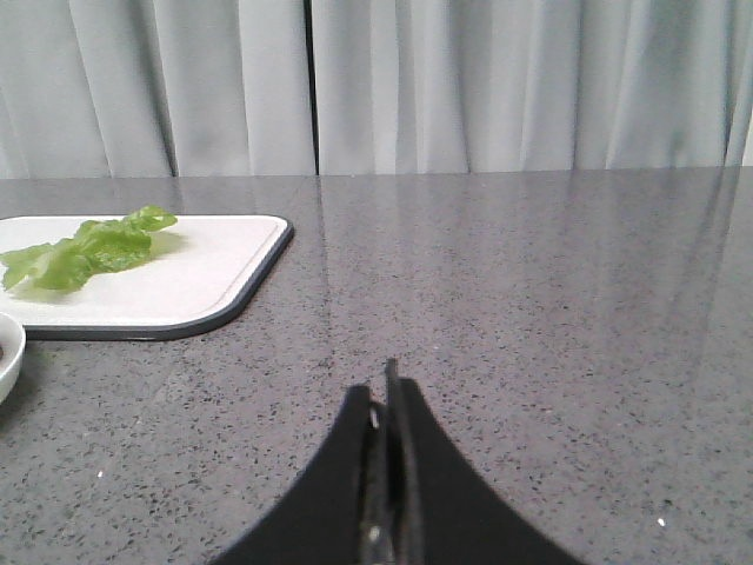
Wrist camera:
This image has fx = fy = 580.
(1) Gripper fingertips — closer to the ruffled green lettuce near (82, 250) or the cutting board near (178, 284)?
Solution: cutting board
